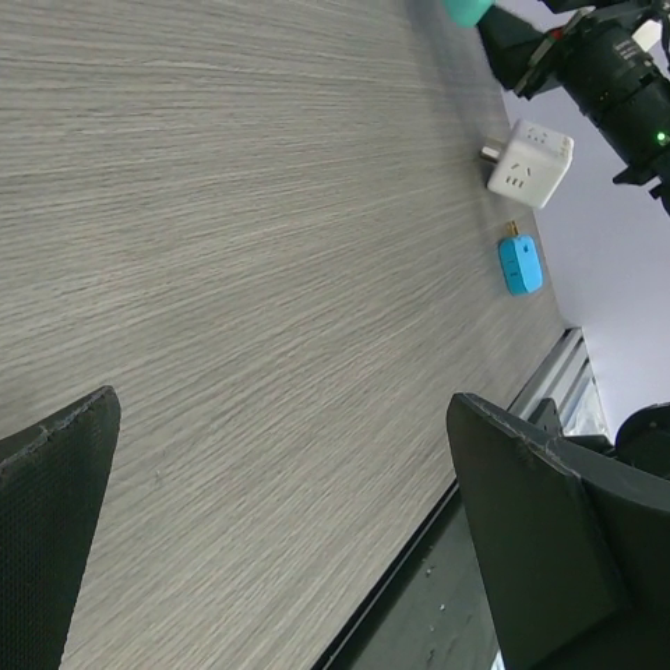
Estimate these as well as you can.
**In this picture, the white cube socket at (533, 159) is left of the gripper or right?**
right

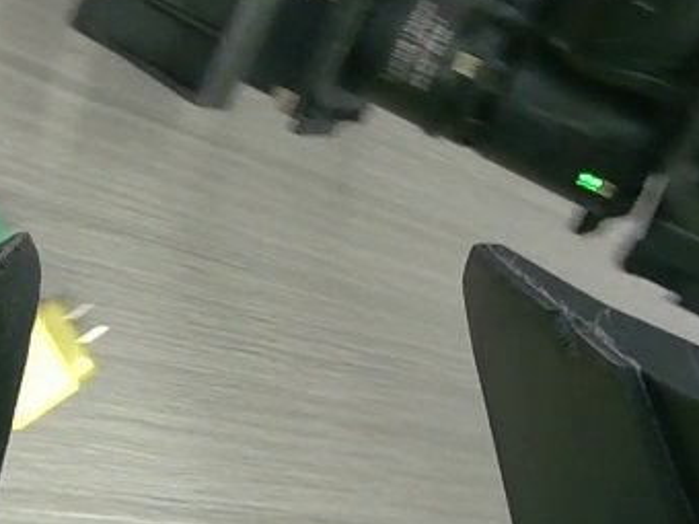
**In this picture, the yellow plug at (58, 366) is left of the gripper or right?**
left

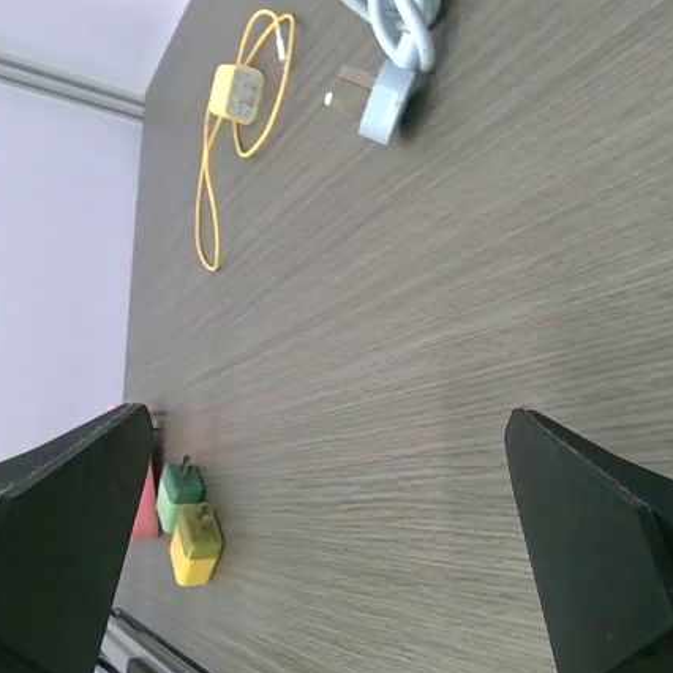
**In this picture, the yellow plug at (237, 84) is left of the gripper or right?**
left

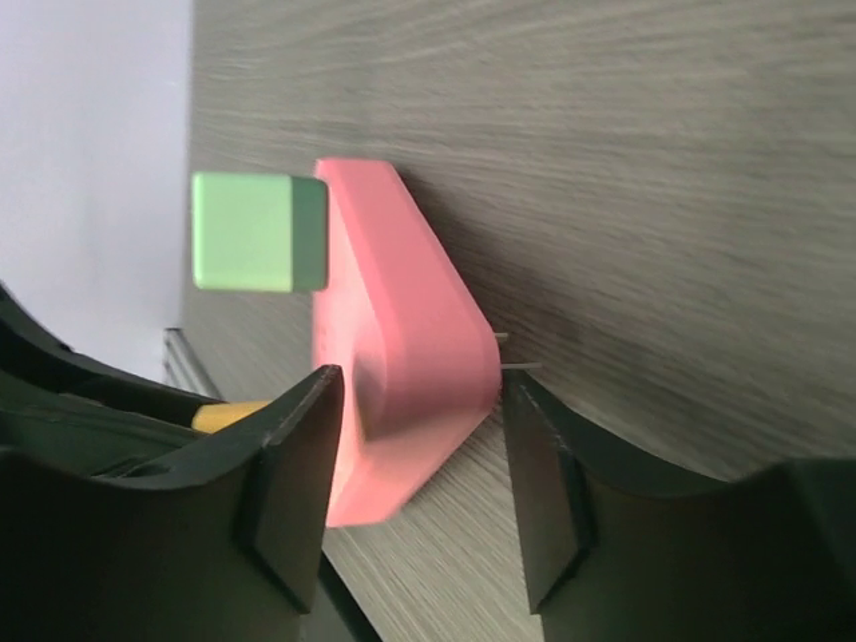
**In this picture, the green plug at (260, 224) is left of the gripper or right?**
left

